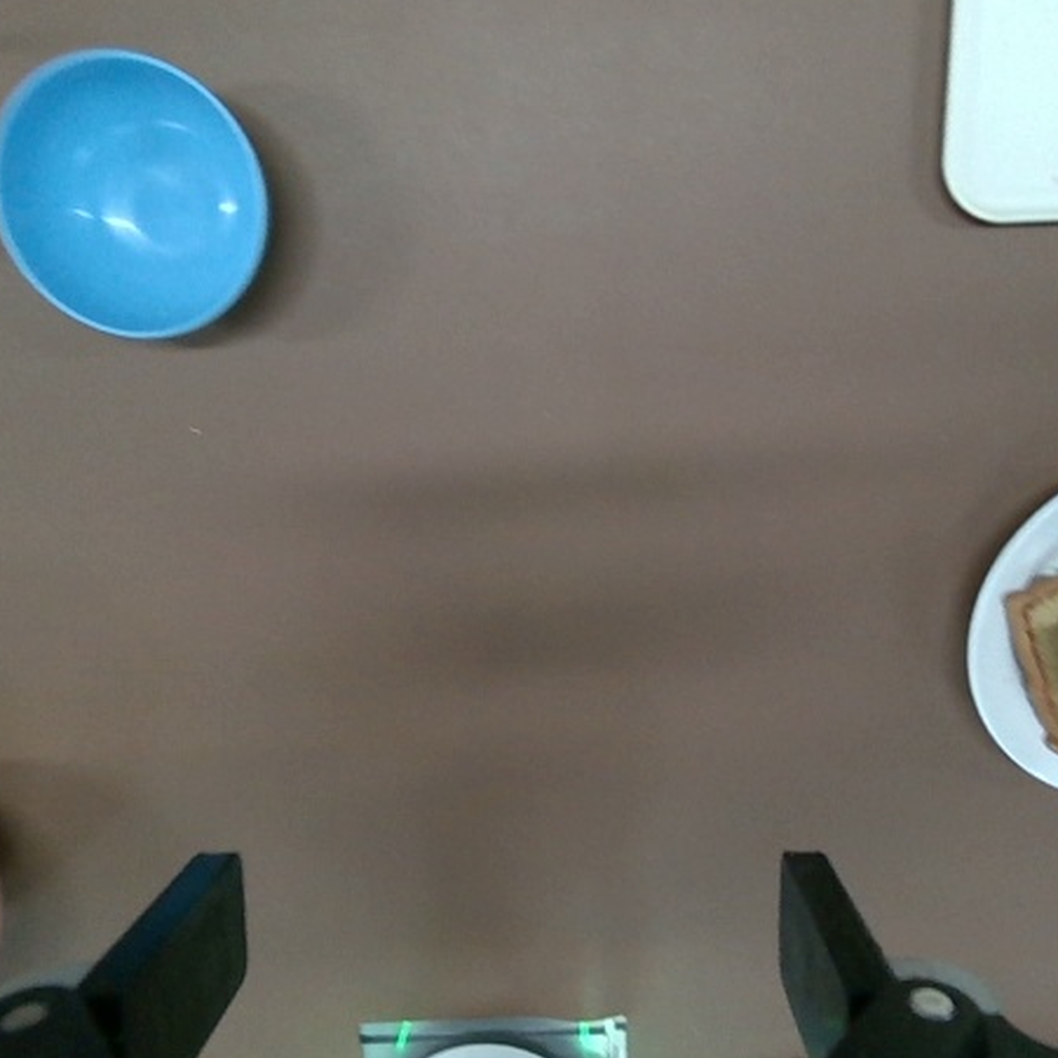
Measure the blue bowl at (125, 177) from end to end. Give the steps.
Actual span ≈ 13.4 cm
Endpoints: (35, 286), (219, 102)
Span in the image = sqrt((219 - 35)^2 + (286 - 102)^2) = 260 px
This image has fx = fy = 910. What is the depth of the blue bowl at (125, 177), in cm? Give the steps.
Distance from the camera = focal length * actual span / span in the image = 910 * 13.4 / 260 = 46.9 cm
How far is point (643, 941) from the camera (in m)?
0.632
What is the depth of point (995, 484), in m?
0.547
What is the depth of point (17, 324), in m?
0.517
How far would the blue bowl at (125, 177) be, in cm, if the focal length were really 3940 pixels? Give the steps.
Distance from the camera = focal length * actual span / span in the image = 3940 * 13.4 / 260 = 203.1 cm
